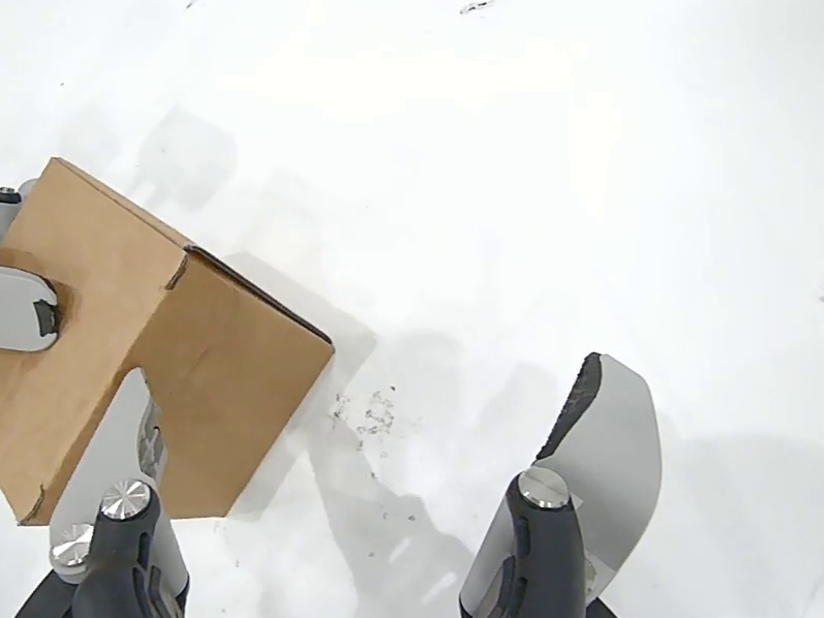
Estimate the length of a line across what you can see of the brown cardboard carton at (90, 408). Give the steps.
Real span ≈ 8.3 cm
Edge pixels: (17, 519), (197, 248)
Span in pixels = √((197 − 17)² + (519 − 248)²) = 325 px
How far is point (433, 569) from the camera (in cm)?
15.1
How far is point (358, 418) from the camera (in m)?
0.175
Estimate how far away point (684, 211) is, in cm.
14.1
